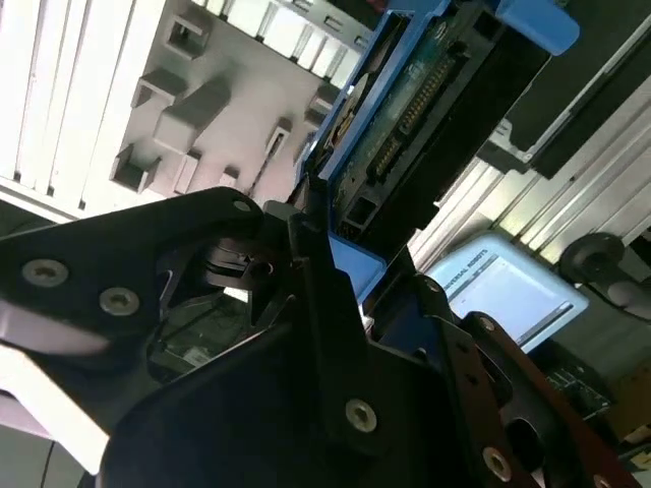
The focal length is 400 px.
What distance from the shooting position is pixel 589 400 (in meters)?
1.84

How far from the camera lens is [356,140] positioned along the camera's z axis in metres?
0.15

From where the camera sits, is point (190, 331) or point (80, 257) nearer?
point (80, 257)

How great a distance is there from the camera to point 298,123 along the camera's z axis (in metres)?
0.45

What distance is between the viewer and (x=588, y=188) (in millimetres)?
497

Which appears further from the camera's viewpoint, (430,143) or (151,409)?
(430,143)

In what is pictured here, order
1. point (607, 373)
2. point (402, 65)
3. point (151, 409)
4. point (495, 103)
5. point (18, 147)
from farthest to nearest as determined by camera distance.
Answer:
point (607, 373)
point (18, 147)
point (402, 65)
point (495, 103)
point (151, 409)

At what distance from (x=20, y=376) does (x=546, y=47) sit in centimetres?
13.3

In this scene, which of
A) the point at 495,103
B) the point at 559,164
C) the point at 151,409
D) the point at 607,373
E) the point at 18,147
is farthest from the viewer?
the point at 607,373

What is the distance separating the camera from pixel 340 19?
248 mm

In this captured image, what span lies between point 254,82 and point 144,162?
164mm

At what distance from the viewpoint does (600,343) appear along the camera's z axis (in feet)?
5.82

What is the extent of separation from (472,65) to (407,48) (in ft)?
0.11

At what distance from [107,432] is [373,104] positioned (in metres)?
0.12

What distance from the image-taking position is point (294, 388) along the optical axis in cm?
7.4

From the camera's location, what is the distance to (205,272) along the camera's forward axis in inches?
4.27

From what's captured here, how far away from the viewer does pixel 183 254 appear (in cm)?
9.5

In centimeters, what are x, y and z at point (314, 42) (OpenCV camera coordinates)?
(-0.9, -20.3, 40.9)

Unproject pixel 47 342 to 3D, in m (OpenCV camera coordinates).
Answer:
(-0.045, 0.016, 0.065)

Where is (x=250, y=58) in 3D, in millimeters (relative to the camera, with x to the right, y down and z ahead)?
(-76, -189, 414)

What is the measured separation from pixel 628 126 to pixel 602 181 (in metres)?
0.07

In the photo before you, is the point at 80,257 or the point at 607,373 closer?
the point at 80,257

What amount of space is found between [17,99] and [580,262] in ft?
2.37
